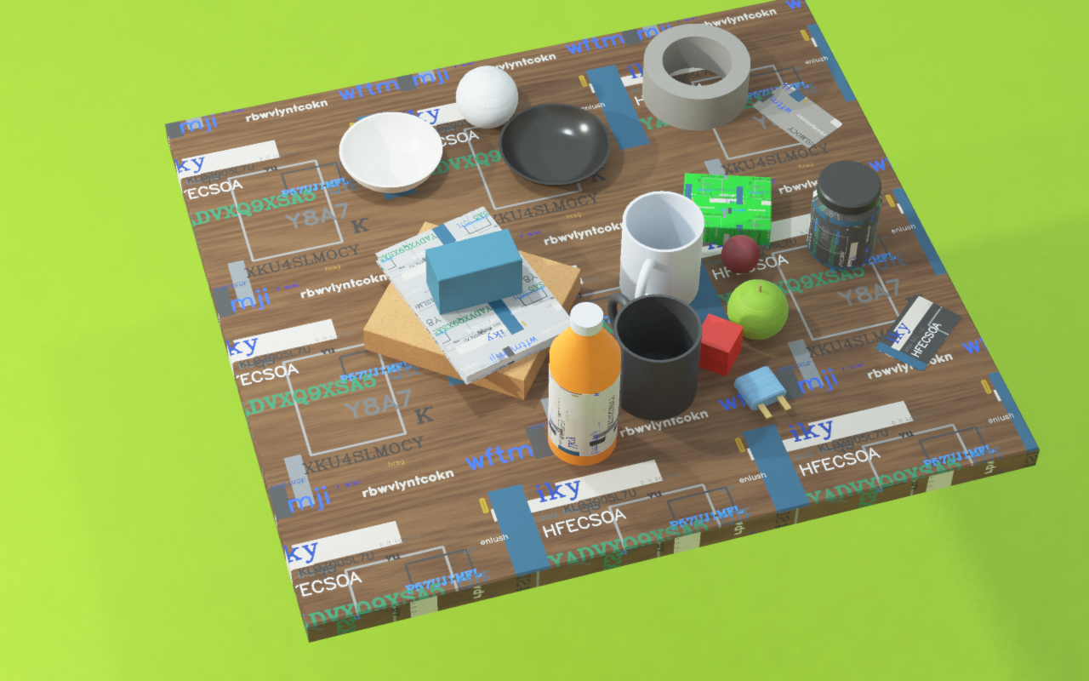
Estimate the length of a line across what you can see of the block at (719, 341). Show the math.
Actual size: about 5.2 cm
Edge pixels: (709, 369), (727, 321)
Apparent size = sqrt((727 - 709)^2 + (369 - 321)^2) = 51 px
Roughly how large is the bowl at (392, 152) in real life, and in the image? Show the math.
Actual size: about 10.8 cm
Edge pixels: (339, 152), (441, 152)
Apparent size = 441 - 339 = 102 px
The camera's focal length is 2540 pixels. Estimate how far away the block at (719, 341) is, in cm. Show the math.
Distance = focal length * actual size / apparent size = 2540 * 5.2 / 51 = 259.0 cm
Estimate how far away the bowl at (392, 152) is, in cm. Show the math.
Distance = focal length * actual size / apparent size = 2540 * 10.8 / 102 = 268.9 cm
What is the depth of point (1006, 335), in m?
3.472
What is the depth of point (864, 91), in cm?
376.4
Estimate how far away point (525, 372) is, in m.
2.496
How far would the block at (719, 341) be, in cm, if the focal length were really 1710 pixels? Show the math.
Distance = focal length * actual size / apparent size = 1710 * 5.2 / 51 = 174.4 cm
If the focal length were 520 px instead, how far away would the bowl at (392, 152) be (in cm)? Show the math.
Distance = focal length * actual size / apparent size = 520 * 10.8 / 102 = 55.1 cm
